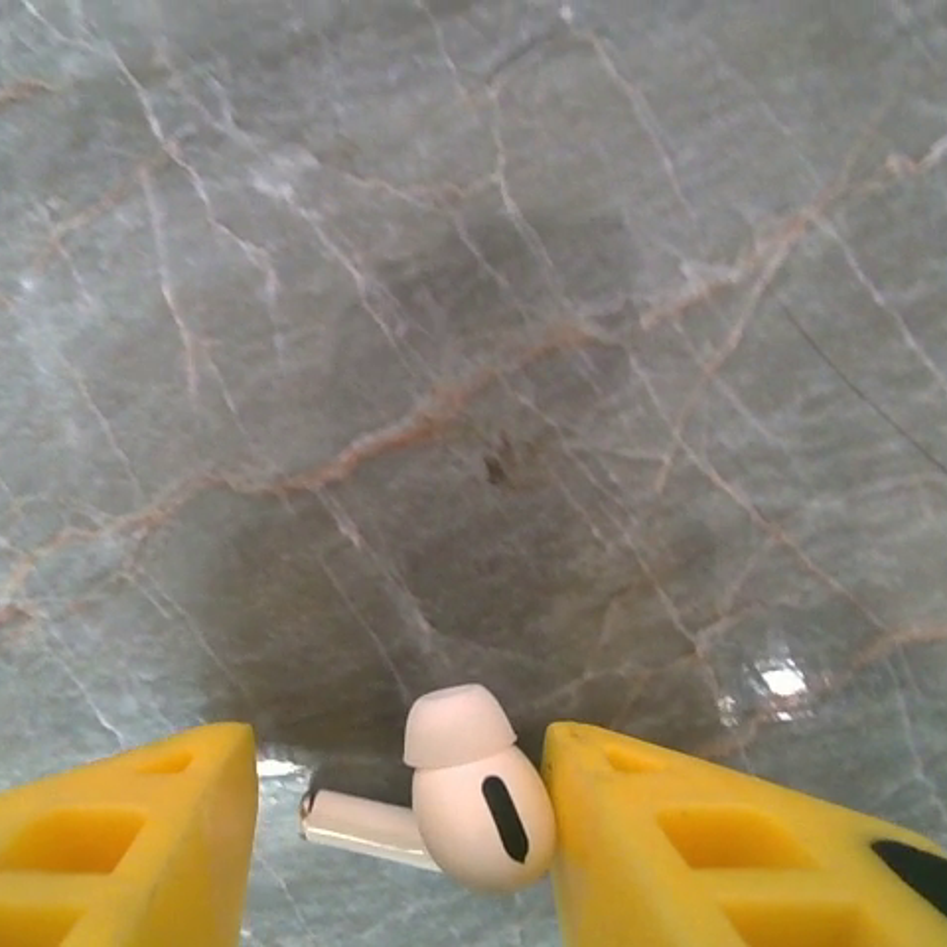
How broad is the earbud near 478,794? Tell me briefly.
14 mm, roughly.
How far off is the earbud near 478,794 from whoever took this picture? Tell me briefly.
Depth: 83 mm.
